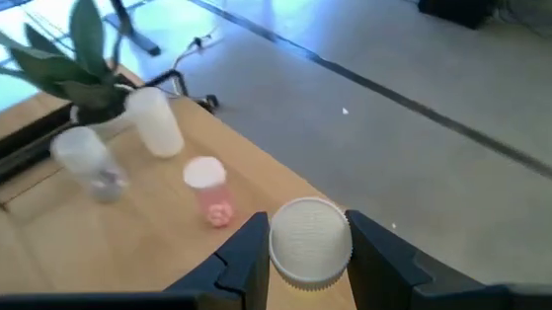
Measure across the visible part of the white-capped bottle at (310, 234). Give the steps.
Actual span ≈ 2.7 cm
Endpoints: (310, 196), (310, 290)
Apparent span = 290 - 196 = 94 px
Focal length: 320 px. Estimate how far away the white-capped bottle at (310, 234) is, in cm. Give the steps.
Distance from the camera = focal length · actual span / apparent span = 320 · 2.7 / 94 = 9.2 cm
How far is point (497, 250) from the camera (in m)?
1.254
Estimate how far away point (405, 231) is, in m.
1.324
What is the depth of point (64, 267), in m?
0.242
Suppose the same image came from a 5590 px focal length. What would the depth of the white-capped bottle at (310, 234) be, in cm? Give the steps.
Distance from the camera = focal length · actual span / apparent span = 5590 · 2.7 / 94 = 160.6 cm
